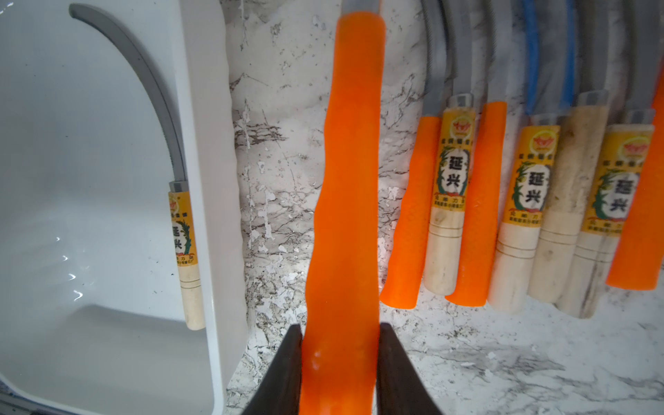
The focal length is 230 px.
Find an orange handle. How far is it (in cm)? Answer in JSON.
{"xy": [340, 343], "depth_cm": 8.0}
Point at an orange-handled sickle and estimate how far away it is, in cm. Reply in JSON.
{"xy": [399, 293], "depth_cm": 19.2}
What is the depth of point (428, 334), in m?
0.217
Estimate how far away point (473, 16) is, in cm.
15.6
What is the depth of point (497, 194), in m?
0.167
